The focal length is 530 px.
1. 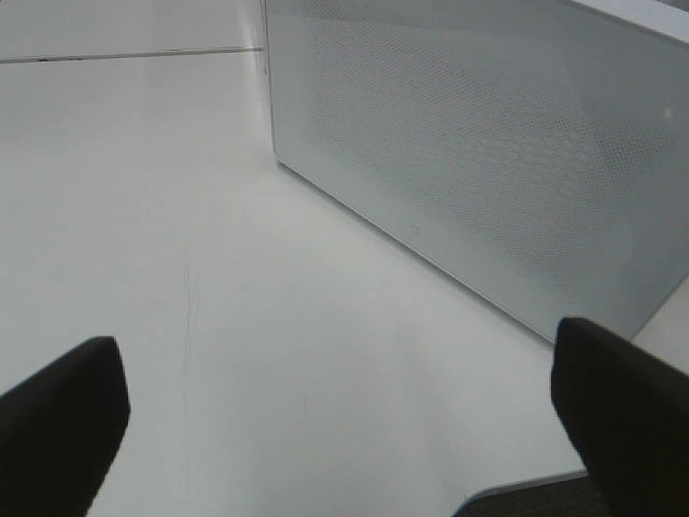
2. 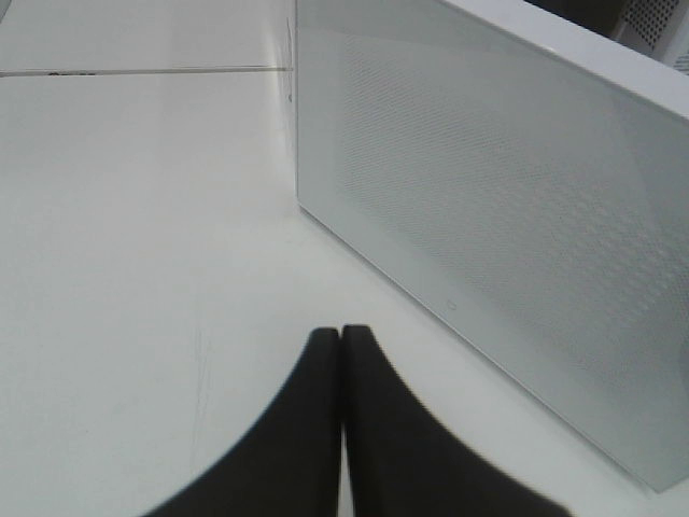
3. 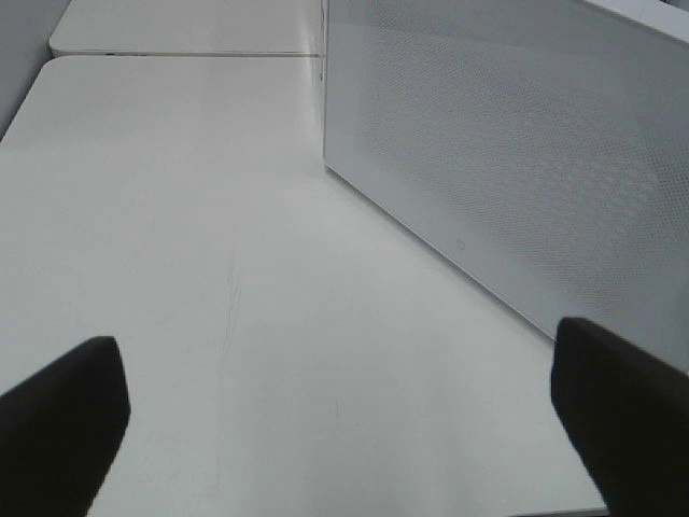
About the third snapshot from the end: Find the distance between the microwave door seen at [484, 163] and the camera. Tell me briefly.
348 mm from the camera.
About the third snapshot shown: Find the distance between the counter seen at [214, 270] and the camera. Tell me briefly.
Maybe 454 mm.
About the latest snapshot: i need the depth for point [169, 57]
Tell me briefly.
It's about 672 mm away.
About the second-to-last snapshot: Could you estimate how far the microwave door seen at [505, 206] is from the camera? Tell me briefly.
That's 302 mm.
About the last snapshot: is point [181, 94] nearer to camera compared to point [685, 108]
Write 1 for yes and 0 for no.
0
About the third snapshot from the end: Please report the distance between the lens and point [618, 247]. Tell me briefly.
Close to 313 mm.
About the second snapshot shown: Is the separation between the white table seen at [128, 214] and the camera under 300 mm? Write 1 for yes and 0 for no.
0
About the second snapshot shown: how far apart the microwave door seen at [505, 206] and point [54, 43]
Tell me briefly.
588 mm or so.
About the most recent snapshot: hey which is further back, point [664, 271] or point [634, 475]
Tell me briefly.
Point [664, 271] is deeper.
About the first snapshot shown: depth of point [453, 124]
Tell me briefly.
348 mm.
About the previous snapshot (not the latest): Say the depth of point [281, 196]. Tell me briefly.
Around 500 mm.
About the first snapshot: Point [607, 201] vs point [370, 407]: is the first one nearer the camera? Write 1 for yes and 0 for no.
1
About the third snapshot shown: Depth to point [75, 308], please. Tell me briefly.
425 mm or so.
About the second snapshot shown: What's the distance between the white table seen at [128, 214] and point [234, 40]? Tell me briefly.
Straight line: 296 mm.
